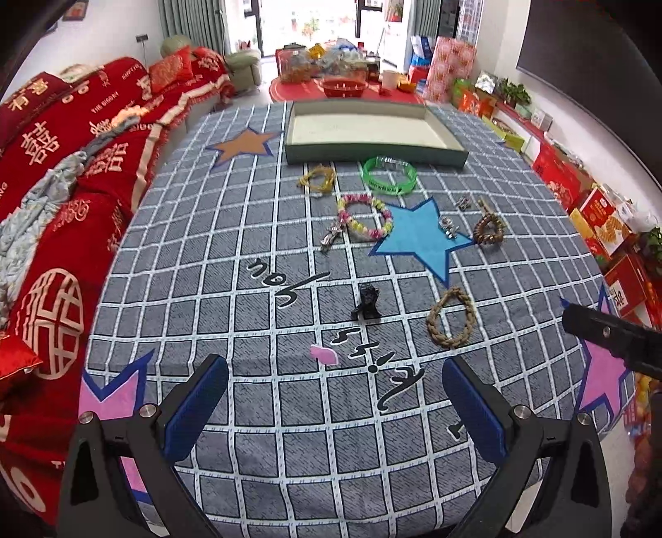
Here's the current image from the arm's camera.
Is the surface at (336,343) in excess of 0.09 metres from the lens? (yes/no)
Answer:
yes
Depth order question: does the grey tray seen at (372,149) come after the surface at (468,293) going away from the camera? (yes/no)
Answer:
yes
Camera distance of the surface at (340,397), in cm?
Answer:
That's 18.5 centimetres.
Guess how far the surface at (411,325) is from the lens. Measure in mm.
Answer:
About 217 millimetres from the camera.
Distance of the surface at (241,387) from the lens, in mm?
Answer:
The surface at (241,387) sits about 186 millimetres away.
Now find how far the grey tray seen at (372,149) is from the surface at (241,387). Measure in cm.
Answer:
It comes to 33.6 centimetres.
